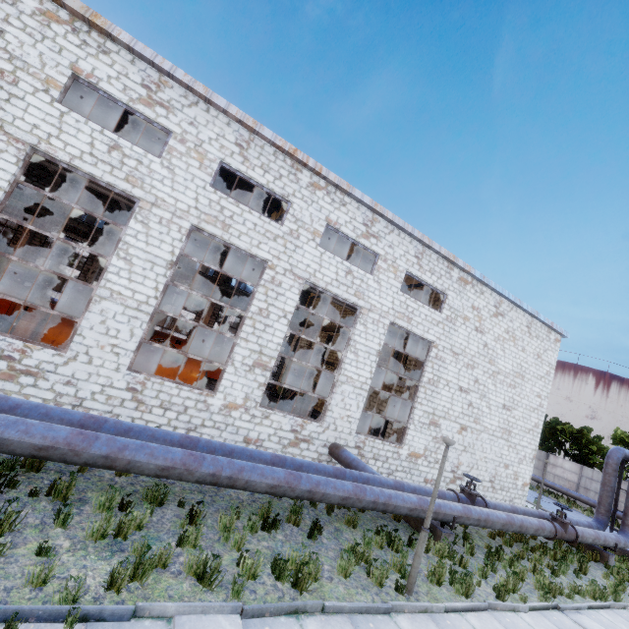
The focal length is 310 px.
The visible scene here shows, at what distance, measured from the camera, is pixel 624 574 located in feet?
40.7

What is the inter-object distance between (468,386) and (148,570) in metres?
15.7

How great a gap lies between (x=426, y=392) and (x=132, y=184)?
14.5 meters

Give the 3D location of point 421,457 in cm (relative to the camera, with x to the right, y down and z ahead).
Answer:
(508, 681, 1498)

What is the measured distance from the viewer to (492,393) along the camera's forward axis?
17.2 m

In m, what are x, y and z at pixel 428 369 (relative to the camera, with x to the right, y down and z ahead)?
(5.48, 2.63, 15.18)

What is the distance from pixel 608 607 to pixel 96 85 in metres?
22.0

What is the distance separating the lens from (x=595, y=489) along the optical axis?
95.2ft

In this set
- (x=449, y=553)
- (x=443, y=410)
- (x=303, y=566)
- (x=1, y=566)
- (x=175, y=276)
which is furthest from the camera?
(x=175, y=276)

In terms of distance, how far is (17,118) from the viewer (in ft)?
28.2

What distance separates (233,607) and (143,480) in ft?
13.2

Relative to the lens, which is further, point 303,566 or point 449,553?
point 449,553

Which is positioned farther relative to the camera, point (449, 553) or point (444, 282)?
point (444, 282)

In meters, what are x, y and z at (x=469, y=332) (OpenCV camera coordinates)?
(8.09, 0.95, 16.44)

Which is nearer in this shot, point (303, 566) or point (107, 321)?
point (303, 566)

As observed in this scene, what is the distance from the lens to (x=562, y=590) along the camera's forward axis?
9258 millimetres

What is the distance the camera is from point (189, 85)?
33.7 feet

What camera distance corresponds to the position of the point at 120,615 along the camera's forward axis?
13.0 ft

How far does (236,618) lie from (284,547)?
7.73 feet

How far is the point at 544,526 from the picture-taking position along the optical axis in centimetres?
1182

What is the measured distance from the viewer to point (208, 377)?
23.9 meters

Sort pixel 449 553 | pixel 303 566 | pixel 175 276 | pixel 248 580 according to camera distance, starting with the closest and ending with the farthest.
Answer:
pixel 248 580
pixel 303 566
pixel 449 553
pixel 175 276

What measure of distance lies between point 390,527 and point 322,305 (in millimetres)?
21463
